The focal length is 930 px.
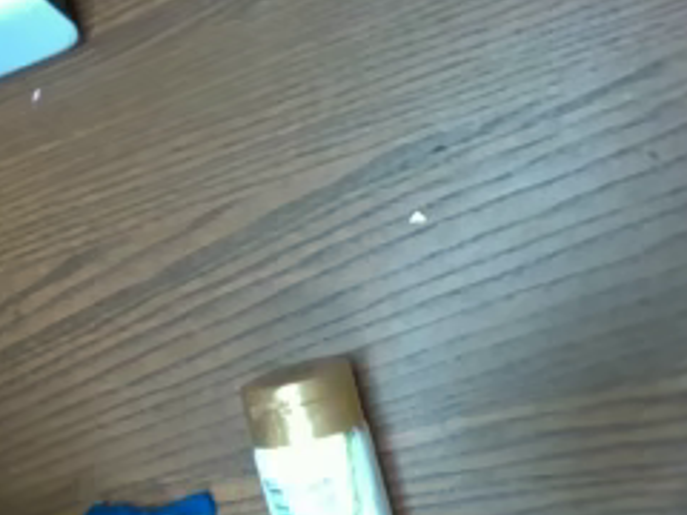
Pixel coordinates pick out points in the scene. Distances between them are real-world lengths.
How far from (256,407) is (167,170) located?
12.2 cm

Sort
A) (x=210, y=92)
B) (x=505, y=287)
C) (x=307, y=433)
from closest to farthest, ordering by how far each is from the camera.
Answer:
(x=307, y=433), (x=505, y=287), (x=210, y=92)

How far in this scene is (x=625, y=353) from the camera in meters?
0.388

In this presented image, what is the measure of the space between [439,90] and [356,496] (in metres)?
0.175

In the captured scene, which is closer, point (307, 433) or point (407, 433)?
point (307, 433)

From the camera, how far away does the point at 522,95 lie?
0.401 m

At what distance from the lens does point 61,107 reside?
44.4 cm

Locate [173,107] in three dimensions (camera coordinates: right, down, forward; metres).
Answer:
(-0.079, -0.069, 0.432)

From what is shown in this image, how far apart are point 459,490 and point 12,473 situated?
219mm

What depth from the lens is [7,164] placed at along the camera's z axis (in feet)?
1.474

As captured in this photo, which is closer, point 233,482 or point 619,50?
point 619,50

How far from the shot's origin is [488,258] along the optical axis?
1.316ft

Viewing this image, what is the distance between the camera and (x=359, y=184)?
413 millimetres

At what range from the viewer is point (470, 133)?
1.328 feet

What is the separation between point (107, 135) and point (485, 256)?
18.4 centimetres

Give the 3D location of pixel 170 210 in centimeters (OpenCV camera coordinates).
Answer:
(-8.1, -2.1, 43.1)

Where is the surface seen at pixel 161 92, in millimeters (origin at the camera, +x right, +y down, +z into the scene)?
(-85, -76, 434)

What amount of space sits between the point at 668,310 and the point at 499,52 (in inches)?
4.99

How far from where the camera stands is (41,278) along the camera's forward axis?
0.444 m

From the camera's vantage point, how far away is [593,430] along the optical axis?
0.389m

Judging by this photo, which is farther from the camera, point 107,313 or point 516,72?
point 107,313

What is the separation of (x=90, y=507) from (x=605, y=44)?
1.015ft

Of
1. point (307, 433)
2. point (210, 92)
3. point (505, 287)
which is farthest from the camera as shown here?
point (210, 92)
